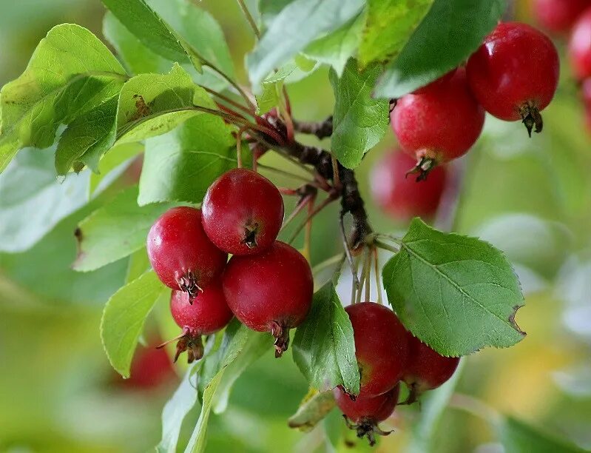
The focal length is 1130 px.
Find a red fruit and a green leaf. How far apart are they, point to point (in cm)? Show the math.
Red fruit: pixel (270, 290), depth ≈ 29.2 cm
Green leaf: pixel (453, 291), depth ≈ 30.1 cm
Offset in the image plane ≈ 4.9 cm
Depth offset = 30.1 - 29.2 = 0.9 cm
Distance = sqrt(offset in the image plane^2 + depth offset^2) = sqrt(4.9^2 + 0.9^2) = 5.0 cm
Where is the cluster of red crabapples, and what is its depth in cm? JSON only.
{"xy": [236, 279], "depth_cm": 29.7}
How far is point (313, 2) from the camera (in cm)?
25.2
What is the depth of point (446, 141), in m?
0.307
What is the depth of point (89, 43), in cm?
29.1
